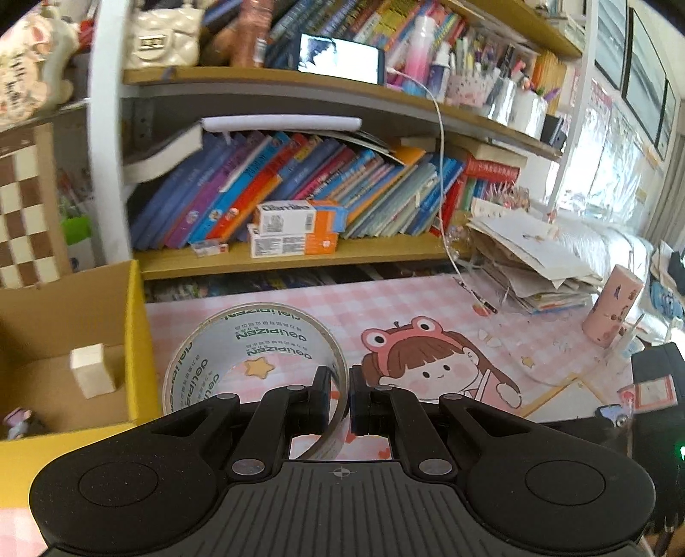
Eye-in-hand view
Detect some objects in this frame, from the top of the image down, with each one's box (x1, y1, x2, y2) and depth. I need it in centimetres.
1. pink bottle: [402, 16, 437, 97], 41.6 cm
2. smartphone: [288, 34, 386, 85], 37.4 cm
3. book: [123, 123, 203, 184], 35.9 cm
4. book: [188, 132, 289, 244], 45.6 cm
5. book: [165, 132, 264, 248], 46.2 cm
6. book: [207, 134, 307, 241], 48.6 cm
7. book: [130, 134, 220, 247], 43.5 cm
8. book: [134, 135, 227, 251], 43.5 cm
9. book: [273, 139, 340, 200], 51.1 cm
10. book: [149, 140, 234, 249], 44.2 cm
11. book: [293, 146, 355, 200], 51.0 cm
12. book: [348, 146, 425, 223], 56.9 cm
13. paper stack: [468, 200, 603, 313], 48.7 cm
14. orange and white box: [248, 224, 338, 258], 52.7 cm
15. white cube: [70, 344, 116, 398], 24.6 cm

